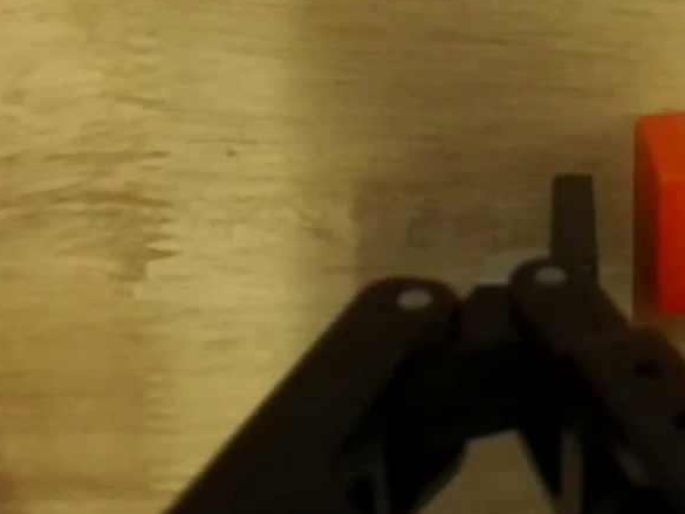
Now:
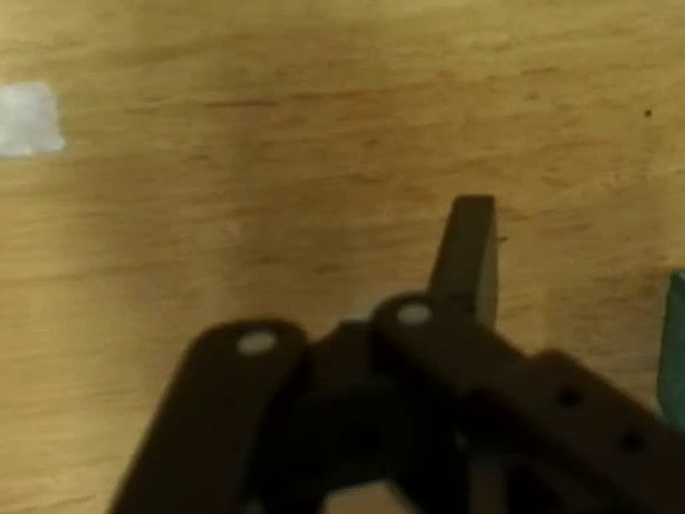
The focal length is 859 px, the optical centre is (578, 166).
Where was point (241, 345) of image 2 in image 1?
on the gripper
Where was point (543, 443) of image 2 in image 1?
on the gripper
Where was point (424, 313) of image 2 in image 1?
on the gripper
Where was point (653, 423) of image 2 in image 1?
on the gripper
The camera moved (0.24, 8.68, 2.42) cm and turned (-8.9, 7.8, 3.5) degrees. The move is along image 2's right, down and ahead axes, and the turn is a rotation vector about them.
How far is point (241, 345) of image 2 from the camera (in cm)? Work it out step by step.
In image 1: it moves with the camera, so can't triangulate
Depth ≈ 10.3 cm
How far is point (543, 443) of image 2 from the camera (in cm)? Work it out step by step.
In image 1: it moves with the camera, so can't triangulate
Depth ≈ 8.4 cm
